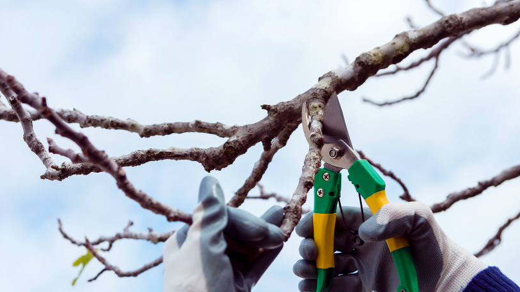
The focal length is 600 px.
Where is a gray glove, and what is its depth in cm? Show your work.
Position in the image: (378, 258)
Endpoints: (299, 248), (484, 266)
Apparent span = sqrt((484 - 299)^2 + (266 - 248)^2) = 186 px
Actual span ≈ 16.2 cm
Depth = focal length * actual span / apparent span = 600 * 16.2 / 186 = 52.3 cm
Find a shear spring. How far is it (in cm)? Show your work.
Position in the image: (348, 230)
Endpoints: (339, 196), (357, 245)
Apparent span = sqrt((357 - 339)^2 + (245 - 196)^2) = 52 px
Actual span ≈ 4.7 cm
Depth = focal length * actual span / apparent span = 600 * 4.7 / 52 = 54.2 cm
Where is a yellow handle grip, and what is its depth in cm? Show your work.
Position in the image: (375, 208)
Endpoints: (373, 194), (400, 248)
Apparent span = sqrt((400 - 373)^2 + (248 - 194)^2) = 60 px
Actual span ≈ 5.2 cm
Depth = focal length * actual span / apparent span = 600 * 5.2 / 60 = 52.0 cm
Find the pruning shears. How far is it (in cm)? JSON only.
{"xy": [332, 194], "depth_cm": 51.8}
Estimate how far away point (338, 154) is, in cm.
53.5
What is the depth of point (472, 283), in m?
0.507
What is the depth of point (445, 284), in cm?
52.1
